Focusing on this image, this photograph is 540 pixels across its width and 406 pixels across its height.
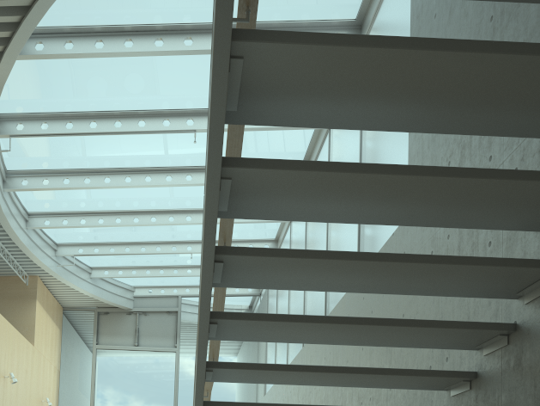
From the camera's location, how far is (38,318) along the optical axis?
14.4m

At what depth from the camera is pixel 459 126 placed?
2867 millimetres

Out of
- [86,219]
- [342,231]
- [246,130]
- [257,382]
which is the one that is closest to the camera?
[257,382]

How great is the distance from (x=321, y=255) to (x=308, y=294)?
7.40 metres

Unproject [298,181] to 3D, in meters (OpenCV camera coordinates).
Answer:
(0.10, -0.07, 2.90)

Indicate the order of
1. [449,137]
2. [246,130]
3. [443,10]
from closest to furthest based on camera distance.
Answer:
[449,137]
[443,10]
[246,130]

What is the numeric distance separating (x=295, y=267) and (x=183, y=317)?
47.7ft

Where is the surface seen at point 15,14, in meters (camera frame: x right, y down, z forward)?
(-2.20, -1.56, 6.92)

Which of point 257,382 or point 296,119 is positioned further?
point 257,382

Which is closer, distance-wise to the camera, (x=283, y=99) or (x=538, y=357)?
(x=283, y=99)

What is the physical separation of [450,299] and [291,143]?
638 cm

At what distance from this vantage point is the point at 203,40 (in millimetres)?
8240

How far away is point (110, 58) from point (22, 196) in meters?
4.22

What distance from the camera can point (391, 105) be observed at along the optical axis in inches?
108

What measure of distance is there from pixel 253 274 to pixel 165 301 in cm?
1451

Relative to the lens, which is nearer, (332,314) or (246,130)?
(332,314)

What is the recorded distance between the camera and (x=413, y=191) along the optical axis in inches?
117

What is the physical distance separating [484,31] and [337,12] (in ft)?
11.8

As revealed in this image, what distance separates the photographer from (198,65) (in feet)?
29.1

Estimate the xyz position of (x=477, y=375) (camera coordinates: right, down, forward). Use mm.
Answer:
(1161, 927, 4082)

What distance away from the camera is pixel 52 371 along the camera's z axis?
1578cm

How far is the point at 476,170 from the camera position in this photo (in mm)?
2885

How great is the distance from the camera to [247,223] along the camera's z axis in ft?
43.0
